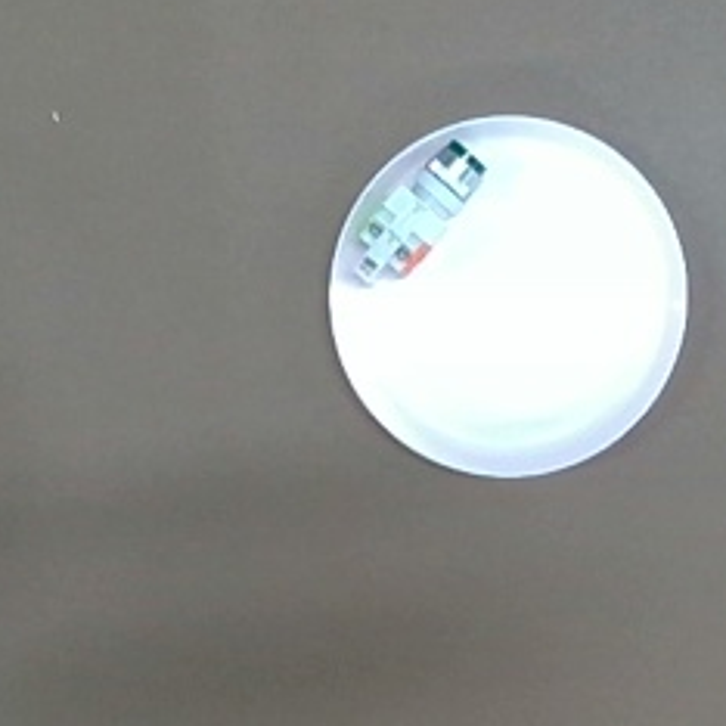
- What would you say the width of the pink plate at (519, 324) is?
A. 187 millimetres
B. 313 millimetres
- A
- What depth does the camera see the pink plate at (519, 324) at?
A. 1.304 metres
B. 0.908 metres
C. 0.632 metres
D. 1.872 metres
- C
